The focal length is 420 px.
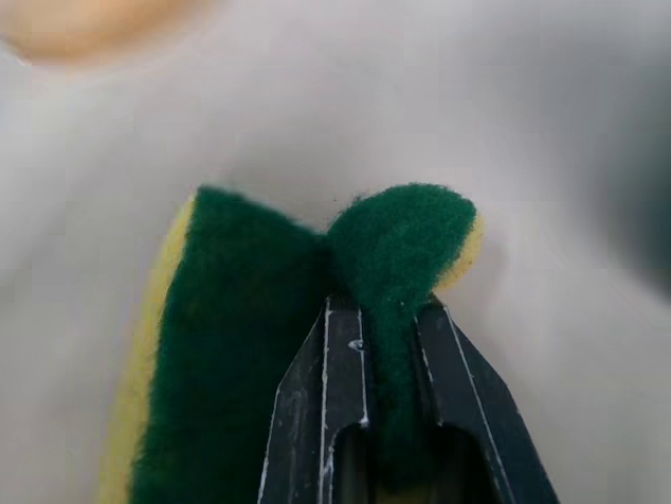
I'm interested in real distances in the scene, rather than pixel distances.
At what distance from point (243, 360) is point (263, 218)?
0.034m

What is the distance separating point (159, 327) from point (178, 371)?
0.011m

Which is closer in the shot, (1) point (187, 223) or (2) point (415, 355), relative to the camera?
(2) point (415, 355)

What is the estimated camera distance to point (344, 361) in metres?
0.065

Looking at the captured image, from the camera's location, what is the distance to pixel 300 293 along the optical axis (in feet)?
0.305

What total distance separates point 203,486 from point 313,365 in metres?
0.032

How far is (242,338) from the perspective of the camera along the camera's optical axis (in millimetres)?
87

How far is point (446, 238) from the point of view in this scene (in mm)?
82

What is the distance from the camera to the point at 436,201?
3.51 inches

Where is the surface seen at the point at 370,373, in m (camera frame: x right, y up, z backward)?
(0.005, -0.019, -0.064)

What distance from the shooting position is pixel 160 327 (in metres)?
0.086

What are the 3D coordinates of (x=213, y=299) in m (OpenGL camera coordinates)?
(-0.026, -0.010, -0.089)

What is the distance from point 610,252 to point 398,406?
7.4 cm

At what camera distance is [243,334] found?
0.285 ft

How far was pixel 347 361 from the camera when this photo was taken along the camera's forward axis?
64mm

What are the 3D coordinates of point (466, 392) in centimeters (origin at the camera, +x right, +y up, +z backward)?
(1.9, -2.1, -6.1)

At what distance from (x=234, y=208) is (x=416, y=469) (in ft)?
0.229

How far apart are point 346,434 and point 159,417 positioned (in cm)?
4.2

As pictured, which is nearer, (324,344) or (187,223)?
(324,344)

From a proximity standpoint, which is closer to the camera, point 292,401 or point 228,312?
point 292,401

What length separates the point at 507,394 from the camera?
62 mm
